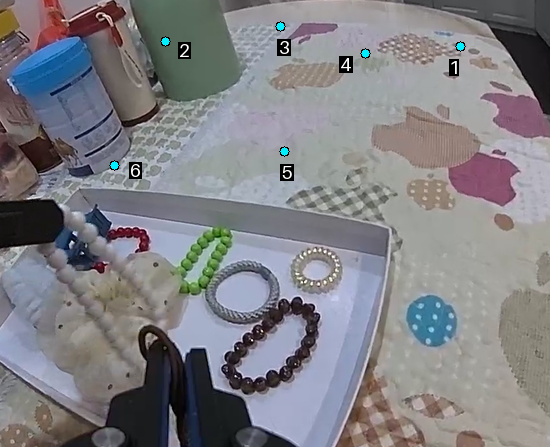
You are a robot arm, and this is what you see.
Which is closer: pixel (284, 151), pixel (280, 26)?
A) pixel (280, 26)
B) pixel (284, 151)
B) pixel (284, 151)
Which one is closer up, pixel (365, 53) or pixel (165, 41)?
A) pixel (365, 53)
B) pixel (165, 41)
B) pixel (165, 41)
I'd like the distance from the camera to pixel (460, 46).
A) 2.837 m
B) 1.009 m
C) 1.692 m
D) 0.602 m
D) 0.602 m
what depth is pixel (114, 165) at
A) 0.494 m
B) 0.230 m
A) 0.494 m
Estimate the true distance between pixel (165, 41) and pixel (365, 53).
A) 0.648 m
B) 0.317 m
B) 0.317 m
